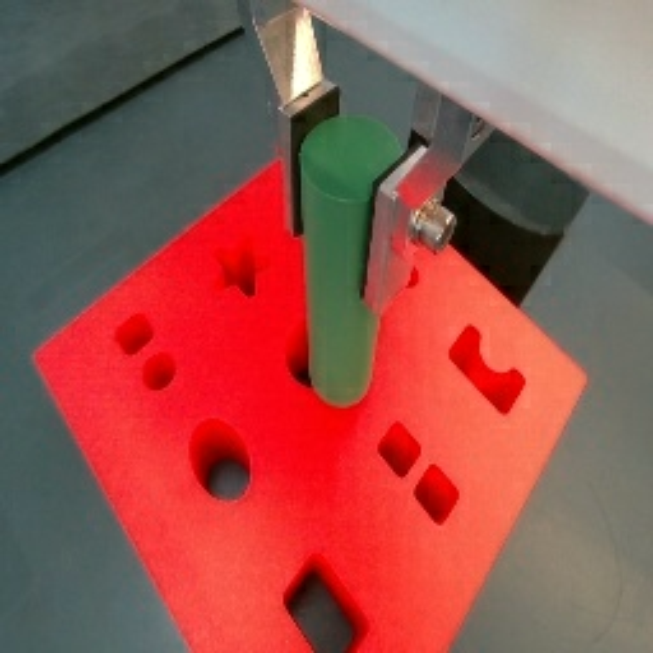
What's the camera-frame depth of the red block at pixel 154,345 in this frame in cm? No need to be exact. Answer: About 23 cm.
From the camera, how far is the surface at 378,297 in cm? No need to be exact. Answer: About 13 cm.
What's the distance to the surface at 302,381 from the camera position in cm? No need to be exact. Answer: About 26 cm.
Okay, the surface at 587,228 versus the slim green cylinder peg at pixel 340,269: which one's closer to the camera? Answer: The slim green cylinder peg at pixel 340,269.
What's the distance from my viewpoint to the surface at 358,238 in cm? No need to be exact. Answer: About 13 cm.
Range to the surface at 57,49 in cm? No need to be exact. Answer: About 35 cm.
